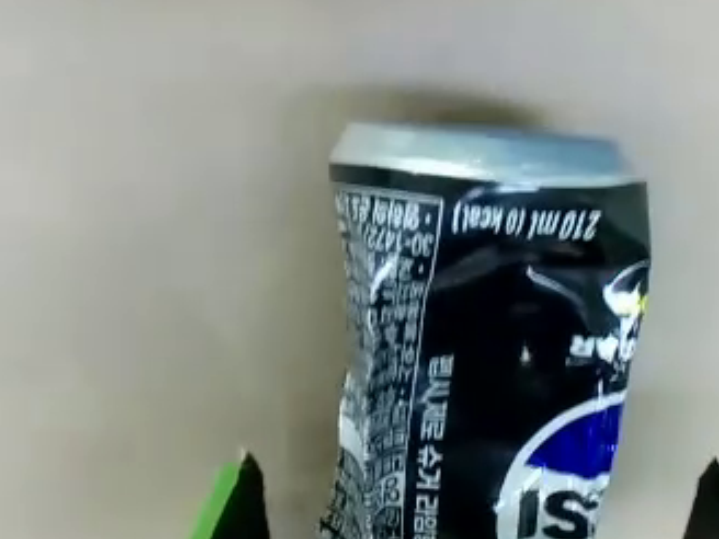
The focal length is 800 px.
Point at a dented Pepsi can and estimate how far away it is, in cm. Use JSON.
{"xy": [496, 244], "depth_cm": 11.6}
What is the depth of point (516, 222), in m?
0.115
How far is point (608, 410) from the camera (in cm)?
12.4
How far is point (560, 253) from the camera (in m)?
0.116
